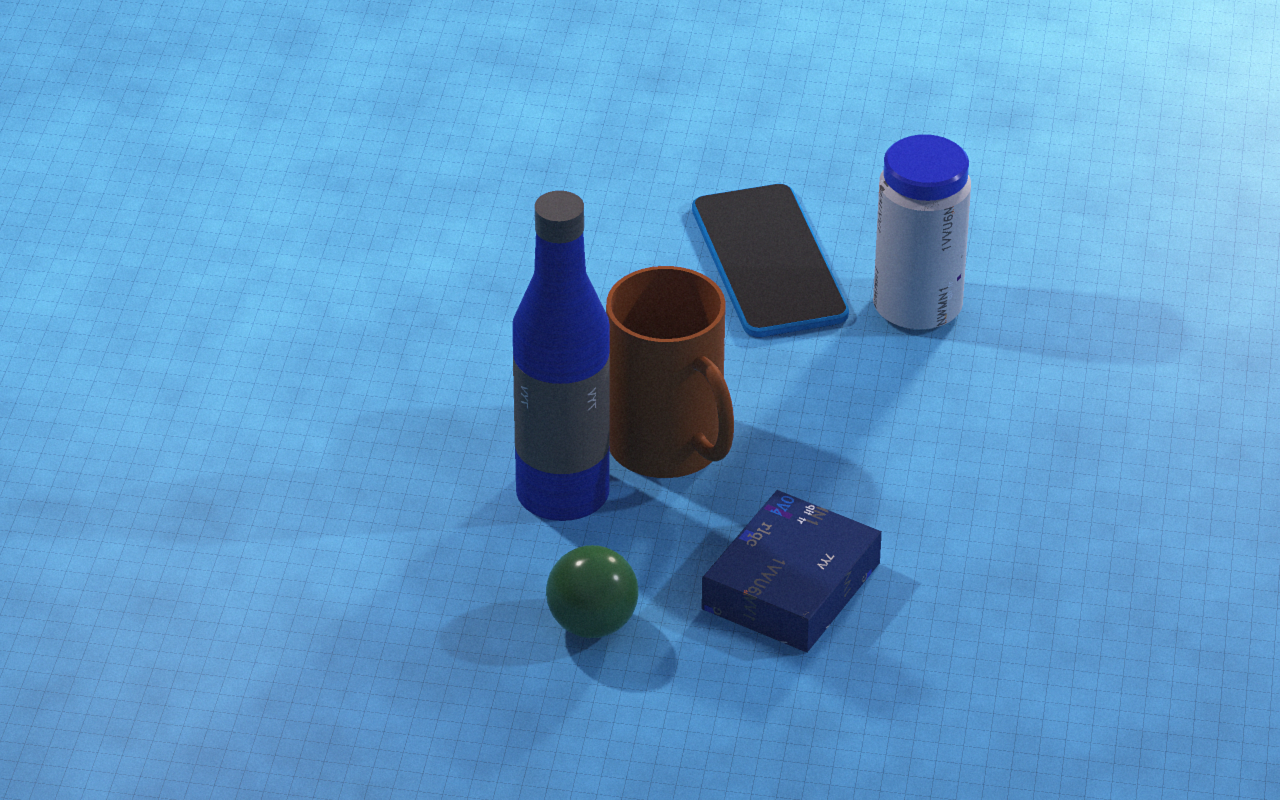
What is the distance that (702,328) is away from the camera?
8.733 feet

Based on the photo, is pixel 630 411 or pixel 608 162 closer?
pixel 630 411

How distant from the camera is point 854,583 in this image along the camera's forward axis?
257.3 cm

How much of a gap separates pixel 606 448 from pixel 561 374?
8.5cm

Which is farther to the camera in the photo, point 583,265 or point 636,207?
point 636,207

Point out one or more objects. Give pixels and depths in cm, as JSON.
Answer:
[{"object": "box", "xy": [791, 570], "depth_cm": 255.6}, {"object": "ball", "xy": [592, 591], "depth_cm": 251.3}]

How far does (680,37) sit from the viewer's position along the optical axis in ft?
9.923

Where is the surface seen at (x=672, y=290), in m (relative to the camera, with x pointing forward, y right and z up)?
(2.653, 0.021, 0.070)

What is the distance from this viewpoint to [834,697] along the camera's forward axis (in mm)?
2513

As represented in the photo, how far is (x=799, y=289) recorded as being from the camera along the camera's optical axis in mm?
2794

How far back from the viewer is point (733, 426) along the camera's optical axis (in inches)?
102.50

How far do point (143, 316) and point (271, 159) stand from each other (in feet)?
0.616

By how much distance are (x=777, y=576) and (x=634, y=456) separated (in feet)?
0.510

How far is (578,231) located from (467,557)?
23.6 cm

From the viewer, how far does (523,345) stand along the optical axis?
8.364 feet

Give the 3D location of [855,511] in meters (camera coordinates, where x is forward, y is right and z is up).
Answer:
(2.639, 0.137, -0.071)

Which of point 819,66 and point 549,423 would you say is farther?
point 819,66

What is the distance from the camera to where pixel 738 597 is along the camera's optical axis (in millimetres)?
2545
